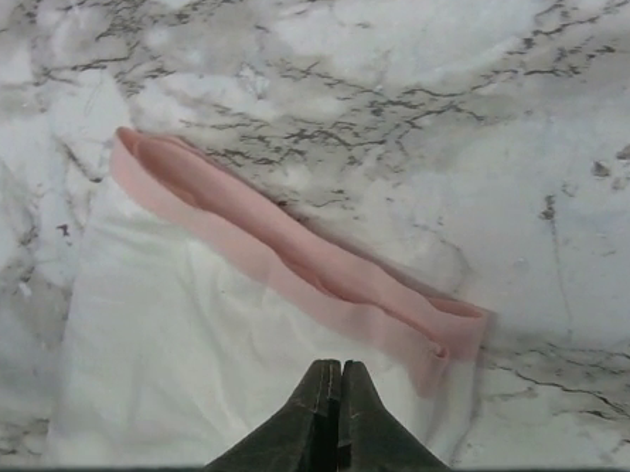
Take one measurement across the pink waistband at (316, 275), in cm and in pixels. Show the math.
True size ≈ 14.5 cm
Edge pixels: (112, 161), (465, 359)
Size in pixels = √((465 − 112)² + (359 − 161)²) = 405 px
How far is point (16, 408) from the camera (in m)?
0.293
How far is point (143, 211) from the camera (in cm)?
20.4
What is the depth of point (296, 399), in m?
0.110
